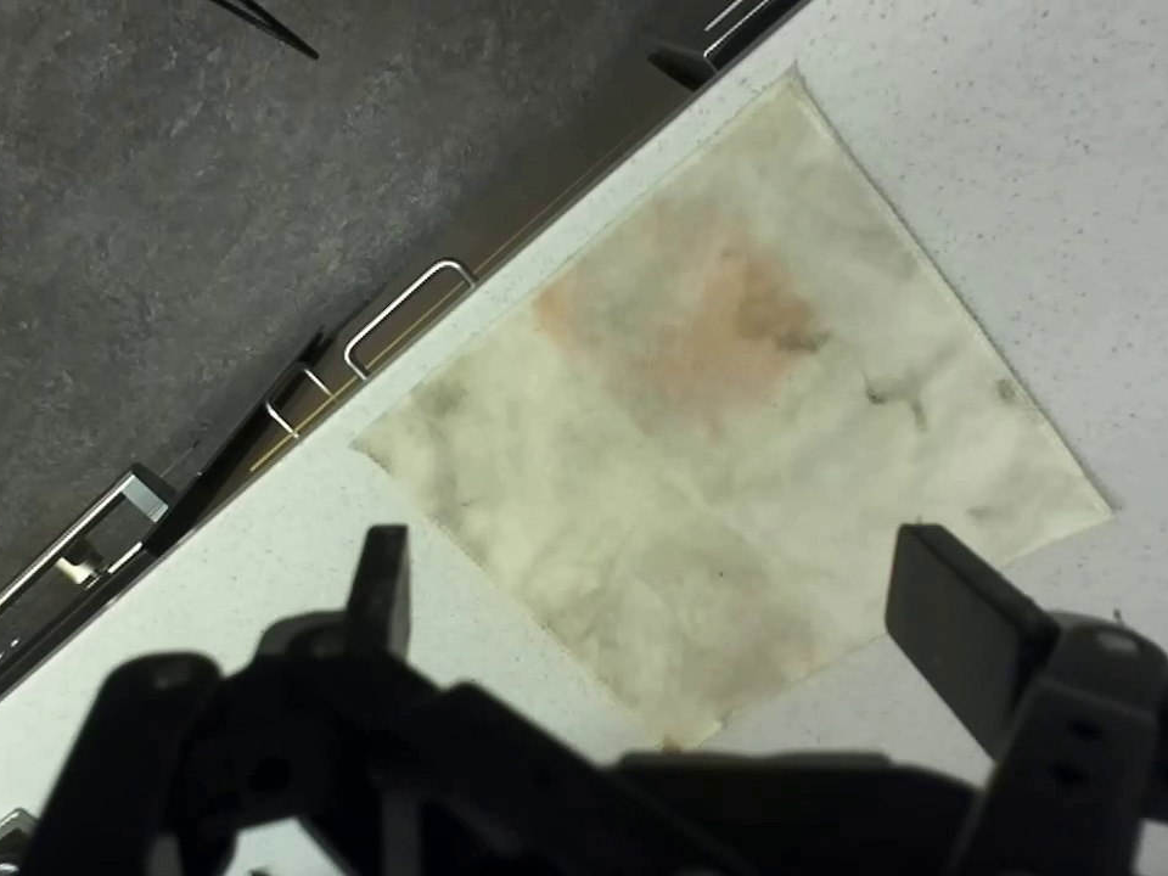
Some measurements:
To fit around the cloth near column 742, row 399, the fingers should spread 29 centimeters.
